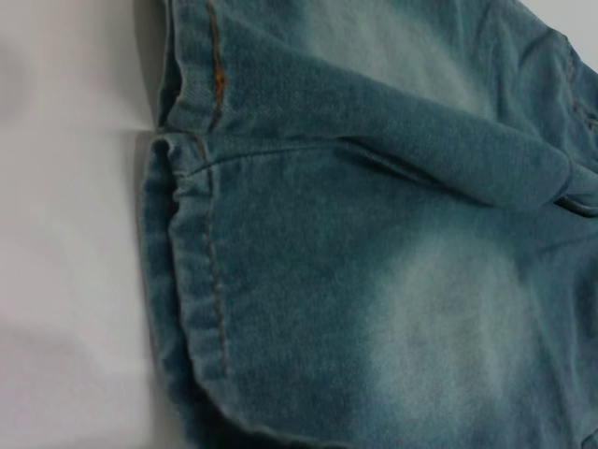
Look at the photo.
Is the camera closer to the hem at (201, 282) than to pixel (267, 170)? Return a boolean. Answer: true
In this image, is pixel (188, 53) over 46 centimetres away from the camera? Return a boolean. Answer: false
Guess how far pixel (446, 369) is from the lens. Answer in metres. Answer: 0.287 metres
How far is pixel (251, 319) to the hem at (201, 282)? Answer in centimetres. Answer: 2.5 centimetres
